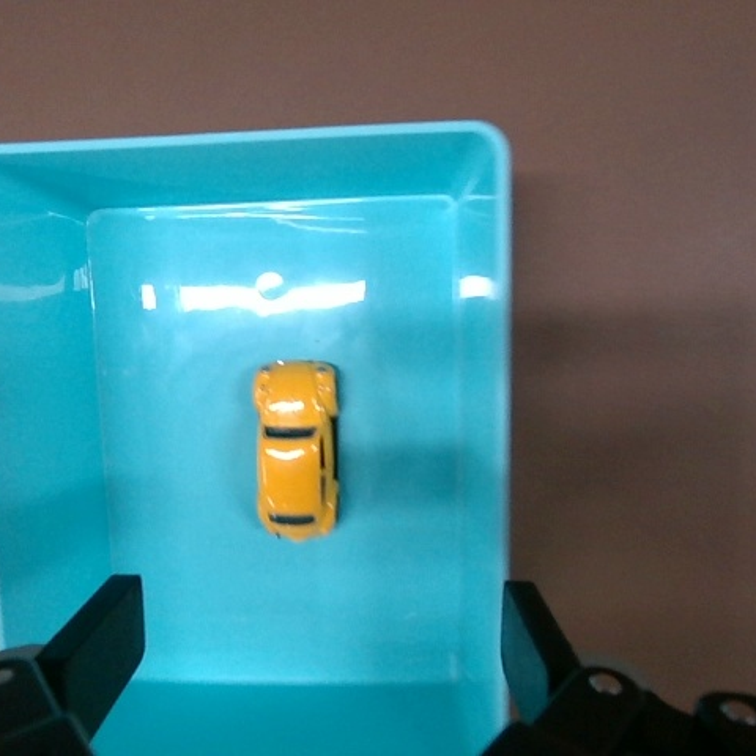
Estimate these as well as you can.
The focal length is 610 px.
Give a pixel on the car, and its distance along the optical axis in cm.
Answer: (293, 449), 33.7 cm
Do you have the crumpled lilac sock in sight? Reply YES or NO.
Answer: NO
